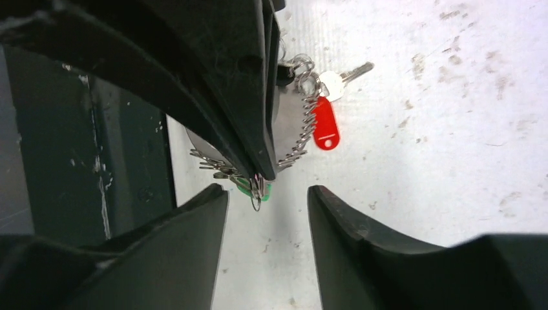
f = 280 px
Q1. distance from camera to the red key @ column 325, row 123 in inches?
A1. 10 inches

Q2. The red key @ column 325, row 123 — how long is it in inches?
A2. 2 inches

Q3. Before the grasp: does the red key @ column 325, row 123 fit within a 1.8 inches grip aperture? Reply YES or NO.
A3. YES

